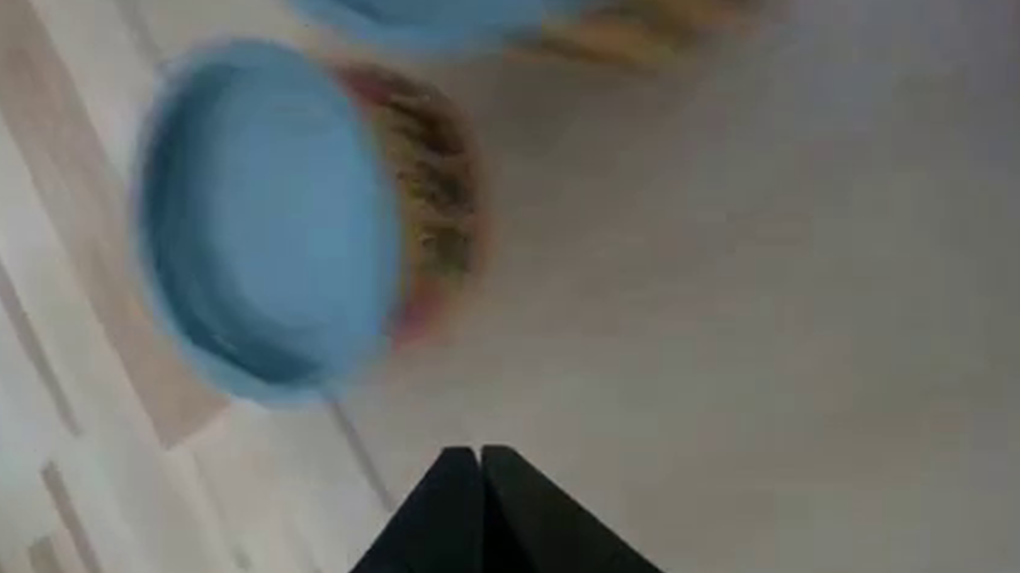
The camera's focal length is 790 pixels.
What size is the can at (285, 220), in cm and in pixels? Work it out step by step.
Actual span ~ 6.9 cm
Endpoints: (134, 220), (482, 220)
Apparent span = 482 - 134 = 348 px
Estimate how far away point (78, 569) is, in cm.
34.8
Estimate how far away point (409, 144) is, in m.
0.134
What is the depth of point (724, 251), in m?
0.128
